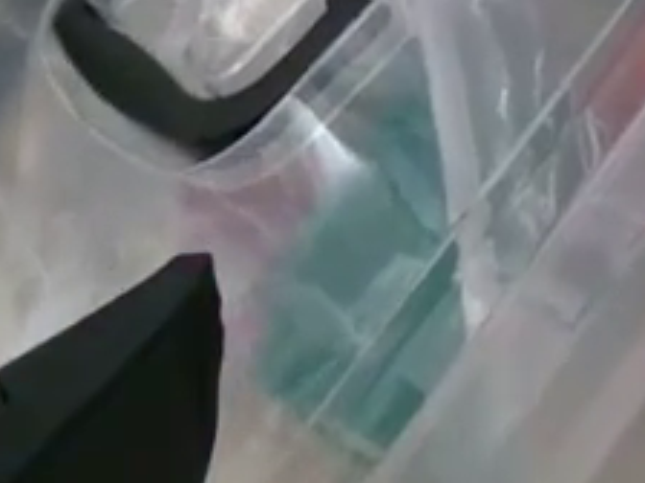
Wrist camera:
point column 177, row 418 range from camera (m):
0.087
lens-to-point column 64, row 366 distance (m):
0.077
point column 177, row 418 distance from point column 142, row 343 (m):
0.011
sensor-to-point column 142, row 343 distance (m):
0.079
